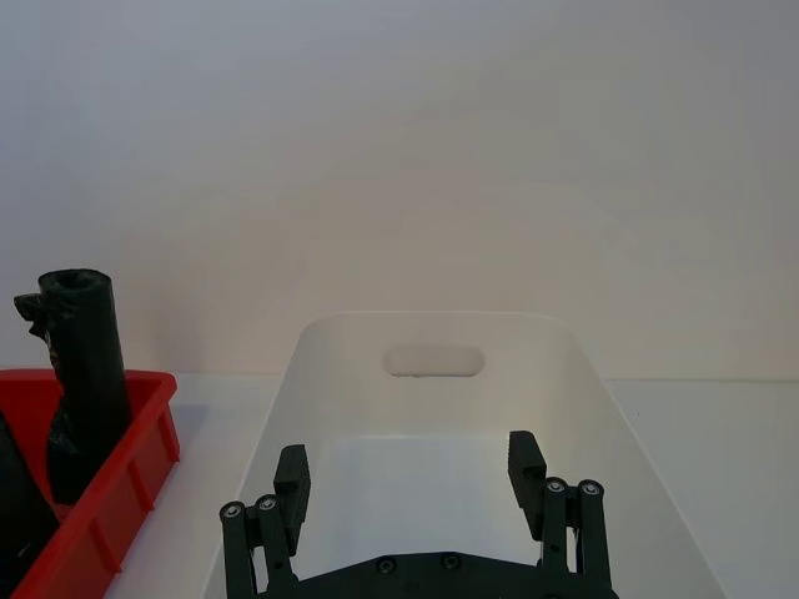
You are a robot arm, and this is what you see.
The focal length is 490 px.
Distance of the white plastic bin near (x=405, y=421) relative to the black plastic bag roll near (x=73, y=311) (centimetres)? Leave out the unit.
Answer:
25.2
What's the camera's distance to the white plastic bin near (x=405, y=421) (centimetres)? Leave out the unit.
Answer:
41.0
